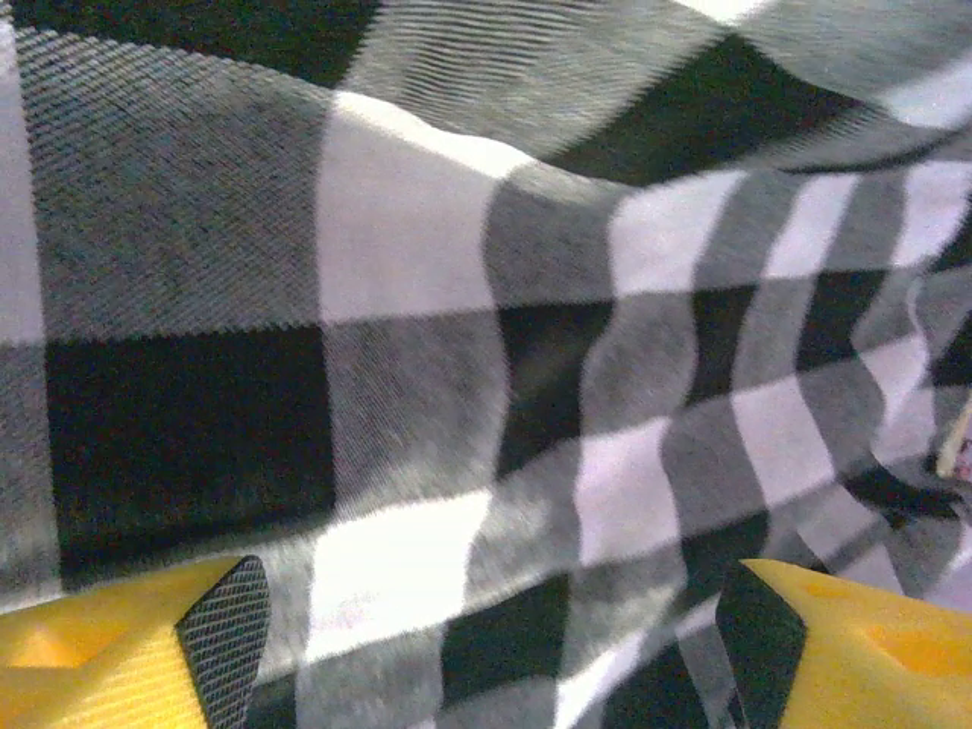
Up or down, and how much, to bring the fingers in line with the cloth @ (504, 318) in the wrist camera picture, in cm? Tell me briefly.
1.5 cm up in the wrist view.

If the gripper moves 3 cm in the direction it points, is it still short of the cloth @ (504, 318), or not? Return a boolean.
True

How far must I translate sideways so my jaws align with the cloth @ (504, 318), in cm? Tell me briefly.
Something like 0.2 cm to the right.

